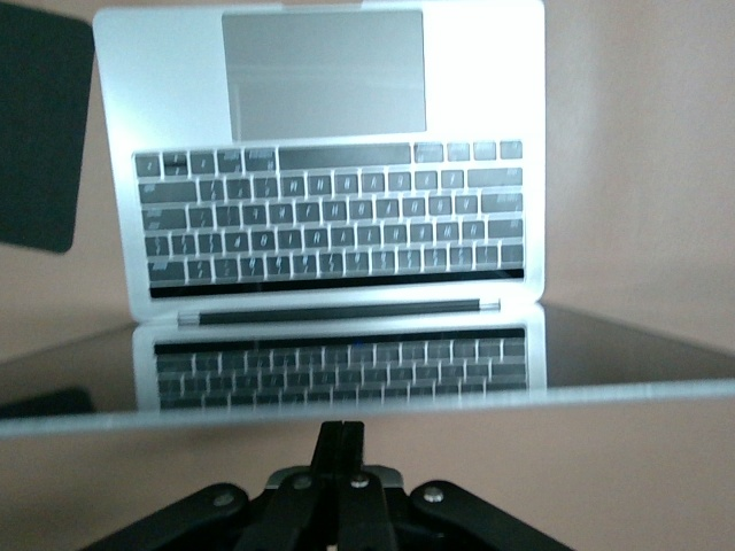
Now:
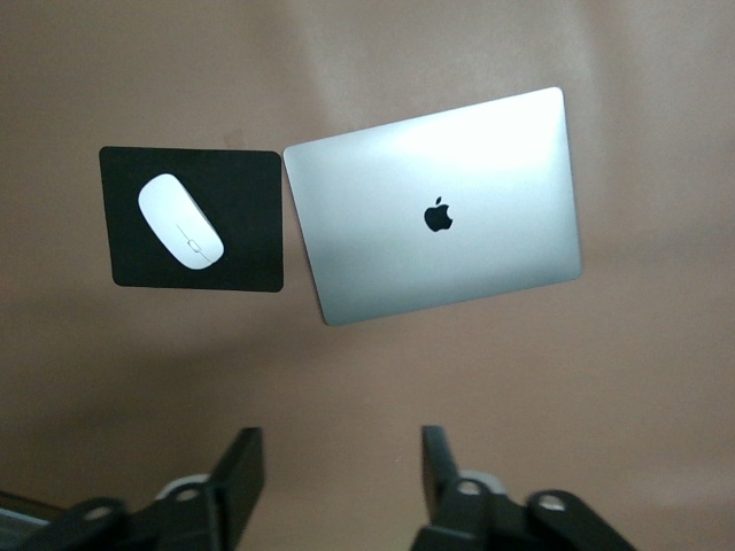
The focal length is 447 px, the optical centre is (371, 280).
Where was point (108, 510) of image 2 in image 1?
on the gripper
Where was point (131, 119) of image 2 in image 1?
out of view
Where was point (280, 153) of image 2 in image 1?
[93, 23]
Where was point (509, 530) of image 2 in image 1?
on the gripper
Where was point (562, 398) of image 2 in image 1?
[494, 491]
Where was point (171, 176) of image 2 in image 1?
out of view
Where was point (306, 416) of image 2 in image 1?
[80, 470]
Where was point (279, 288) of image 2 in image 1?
[63, 248]
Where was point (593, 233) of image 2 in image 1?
[567, 236]
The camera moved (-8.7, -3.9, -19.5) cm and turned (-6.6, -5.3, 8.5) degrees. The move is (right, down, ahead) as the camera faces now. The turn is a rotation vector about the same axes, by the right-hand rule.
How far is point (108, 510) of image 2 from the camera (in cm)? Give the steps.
Same point in image 1: it moves with the camera, so can't triangulate
Estimated depth: about 10.5 cm
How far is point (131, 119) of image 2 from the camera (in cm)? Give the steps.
Same point in image 1: out of view, so can't triangulate
Estimated depth: about 48.5 cm
